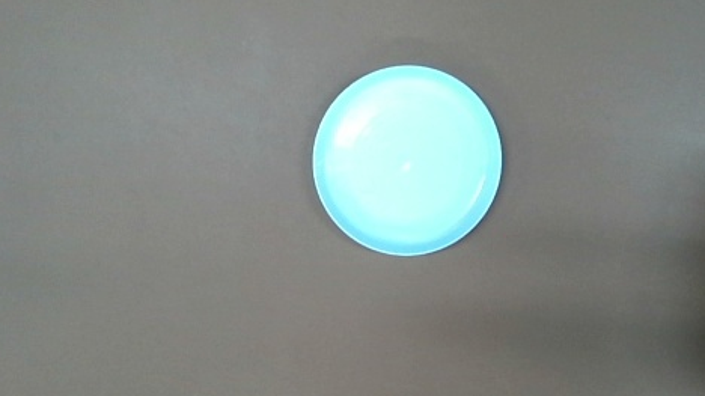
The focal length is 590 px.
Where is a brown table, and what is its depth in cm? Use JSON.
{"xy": [107, 178], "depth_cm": 61.8}
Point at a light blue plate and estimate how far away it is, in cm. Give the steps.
Position in the image: (407, 161)
Opposite edges: (312, 160), (502, 160)
Apparent size = 502 − 312 = 190 px
Actual size ≈ 18.7 cm
Distance = focal length × actual size / apparent size = 590 × 18.7 / 190 = 58.1 cm
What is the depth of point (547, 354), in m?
0.61
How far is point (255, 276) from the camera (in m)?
0.62
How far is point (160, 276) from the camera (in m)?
0.63
